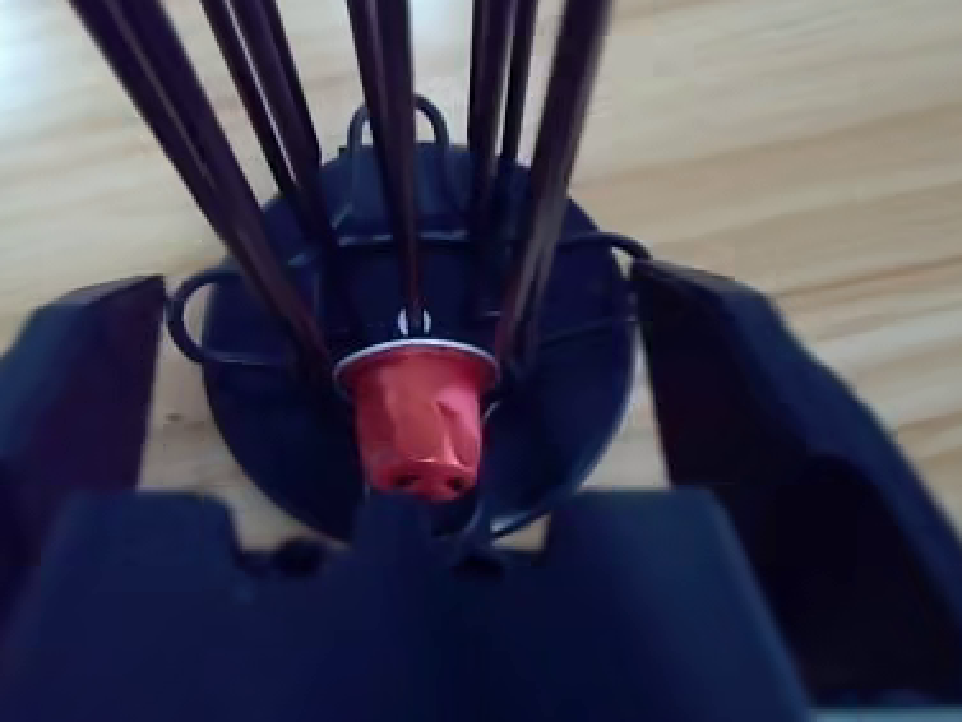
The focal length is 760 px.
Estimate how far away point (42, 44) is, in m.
0.243
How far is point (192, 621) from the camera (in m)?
0.050
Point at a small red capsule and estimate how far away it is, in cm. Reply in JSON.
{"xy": [412, 414], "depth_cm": 14.9}
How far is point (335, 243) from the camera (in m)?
0.195
